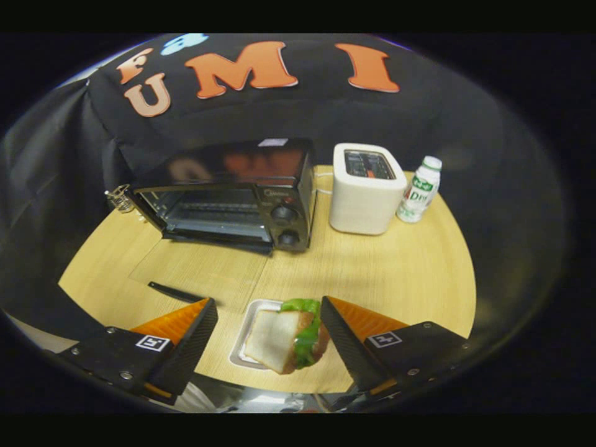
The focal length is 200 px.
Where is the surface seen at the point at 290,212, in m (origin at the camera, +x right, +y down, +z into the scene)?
(-0.010, -0.016, 0.262)

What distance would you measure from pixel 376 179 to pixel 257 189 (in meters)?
0.178

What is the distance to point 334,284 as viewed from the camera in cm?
31.1

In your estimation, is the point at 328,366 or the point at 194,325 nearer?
the point at 194,325

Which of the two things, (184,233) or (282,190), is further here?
(184,233)

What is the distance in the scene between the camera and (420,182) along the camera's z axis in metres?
0.327

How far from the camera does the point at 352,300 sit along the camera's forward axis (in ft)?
0.940

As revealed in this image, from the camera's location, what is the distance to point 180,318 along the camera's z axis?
96 millimetres

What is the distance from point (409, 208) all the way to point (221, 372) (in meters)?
0.484

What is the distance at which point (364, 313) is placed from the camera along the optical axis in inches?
4.43

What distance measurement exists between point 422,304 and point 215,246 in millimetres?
418

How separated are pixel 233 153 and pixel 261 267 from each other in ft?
0.784

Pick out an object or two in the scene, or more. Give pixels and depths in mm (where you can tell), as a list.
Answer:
- round wooden table [393, 280]: 307 mm
- white pop-up toaster [366, 189]: 291 mm
- small white tray [239, 357]: 215 mm
- small white drink bottle [420, 189]: 333 mm
- black toaster oven [232, 195]

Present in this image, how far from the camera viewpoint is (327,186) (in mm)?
513

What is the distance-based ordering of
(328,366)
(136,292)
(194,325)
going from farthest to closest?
(136,292) → (328,366) → (194,325)

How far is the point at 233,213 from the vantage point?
0.402m

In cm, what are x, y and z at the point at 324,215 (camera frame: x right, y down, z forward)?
(5.8, -1.9, 43.3)

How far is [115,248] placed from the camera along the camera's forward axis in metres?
0.398
